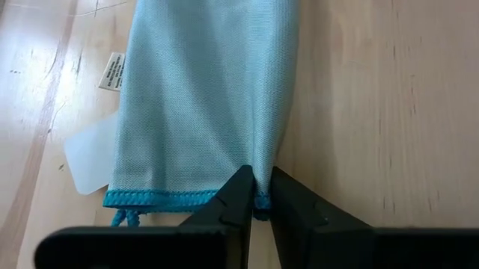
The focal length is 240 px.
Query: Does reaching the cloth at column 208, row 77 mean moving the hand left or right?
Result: left
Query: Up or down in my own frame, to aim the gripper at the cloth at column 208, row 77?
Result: up
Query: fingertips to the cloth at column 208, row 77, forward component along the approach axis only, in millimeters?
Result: 16
